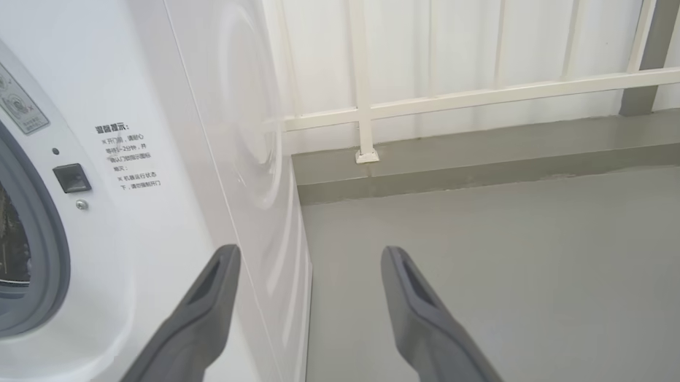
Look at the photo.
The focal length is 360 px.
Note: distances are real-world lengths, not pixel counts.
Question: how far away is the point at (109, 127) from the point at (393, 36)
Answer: approx. 105.3 centimetres

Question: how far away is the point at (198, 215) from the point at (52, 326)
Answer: approx. 24.2 centimetres

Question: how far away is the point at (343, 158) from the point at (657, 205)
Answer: approx. 85.2 centimetres

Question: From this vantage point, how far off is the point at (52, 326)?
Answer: approx. 32.4 centimetres

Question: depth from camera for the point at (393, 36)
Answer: approx. 113.6 centimetres

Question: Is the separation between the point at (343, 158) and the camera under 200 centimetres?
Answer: yes

